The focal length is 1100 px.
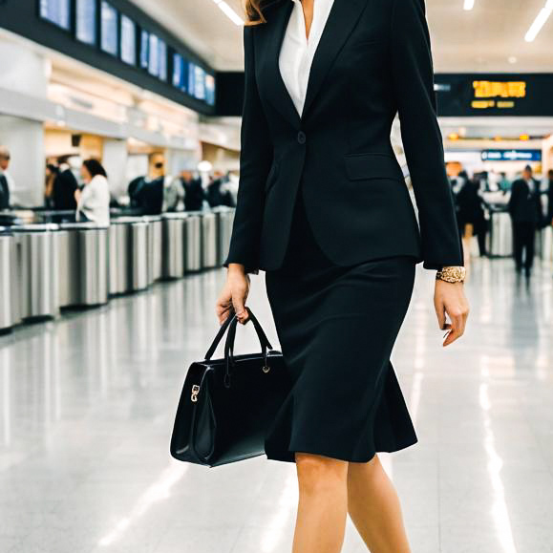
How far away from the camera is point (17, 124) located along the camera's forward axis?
13667mm

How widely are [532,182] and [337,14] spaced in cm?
1921

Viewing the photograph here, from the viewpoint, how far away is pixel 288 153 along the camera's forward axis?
6.64ft

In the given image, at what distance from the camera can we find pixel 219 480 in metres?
4.10

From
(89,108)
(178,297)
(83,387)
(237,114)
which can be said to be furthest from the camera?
(237,114)

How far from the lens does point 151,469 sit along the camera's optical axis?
4261 millimetres

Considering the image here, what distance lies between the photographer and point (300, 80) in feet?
6.63

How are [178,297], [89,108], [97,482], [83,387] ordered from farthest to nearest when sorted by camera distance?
[89,108], [178,297], [83,387], [97,482]

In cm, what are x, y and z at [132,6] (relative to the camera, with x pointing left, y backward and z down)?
(236, -1832, -443)

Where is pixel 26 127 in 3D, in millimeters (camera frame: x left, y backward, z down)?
(3053, -13708, -1819)

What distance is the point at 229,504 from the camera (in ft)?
12.2

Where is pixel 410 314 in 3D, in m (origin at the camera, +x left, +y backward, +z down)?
(-1.28, -10.46, 0.36)

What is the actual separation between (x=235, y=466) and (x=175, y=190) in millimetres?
12850

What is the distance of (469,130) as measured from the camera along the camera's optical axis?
1042 inches

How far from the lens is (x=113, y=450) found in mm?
4616

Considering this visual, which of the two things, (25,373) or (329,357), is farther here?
(25,373)

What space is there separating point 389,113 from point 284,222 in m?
0.29

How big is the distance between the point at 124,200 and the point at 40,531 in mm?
15841

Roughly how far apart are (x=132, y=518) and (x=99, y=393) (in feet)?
8.20

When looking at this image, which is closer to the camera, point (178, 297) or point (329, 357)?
point (329, 357)

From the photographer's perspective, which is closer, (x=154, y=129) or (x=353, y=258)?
(x=353, y=258)

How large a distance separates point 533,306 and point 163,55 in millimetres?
11254

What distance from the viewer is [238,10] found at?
18148mm
